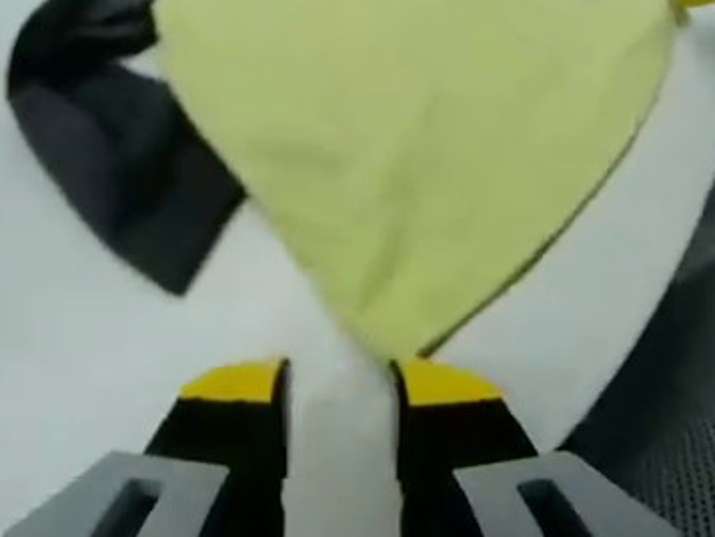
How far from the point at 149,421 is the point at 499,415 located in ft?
0.407

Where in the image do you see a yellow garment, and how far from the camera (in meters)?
(419, 81), 0.198 meters

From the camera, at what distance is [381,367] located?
15.2 cm

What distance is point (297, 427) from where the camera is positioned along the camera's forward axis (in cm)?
14.4

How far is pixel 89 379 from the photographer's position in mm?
146

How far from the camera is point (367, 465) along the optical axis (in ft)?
0.456

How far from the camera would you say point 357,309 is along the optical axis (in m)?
0.158

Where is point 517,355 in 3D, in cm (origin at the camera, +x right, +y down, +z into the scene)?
(6.0, 3.5, 15.2)

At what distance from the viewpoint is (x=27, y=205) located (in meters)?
0.175

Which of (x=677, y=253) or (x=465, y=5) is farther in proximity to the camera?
(x=465, y=5)

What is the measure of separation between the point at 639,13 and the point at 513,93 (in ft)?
0.568

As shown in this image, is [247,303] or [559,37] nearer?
[247,303]

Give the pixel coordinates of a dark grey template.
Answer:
(109, 121)

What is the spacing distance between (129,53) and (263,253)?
0.551 ft

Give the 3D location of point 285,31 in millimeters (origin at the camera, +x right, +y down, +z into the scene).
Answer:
(-41, -133, 212)

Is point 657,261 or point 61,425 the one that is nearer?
point 61,425

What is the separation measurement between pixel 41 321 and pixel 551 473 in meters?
0.196

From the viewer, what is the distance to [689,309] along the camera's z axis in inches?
6.05

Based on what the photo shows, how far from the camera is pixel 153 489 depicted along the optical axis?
63 millimetres
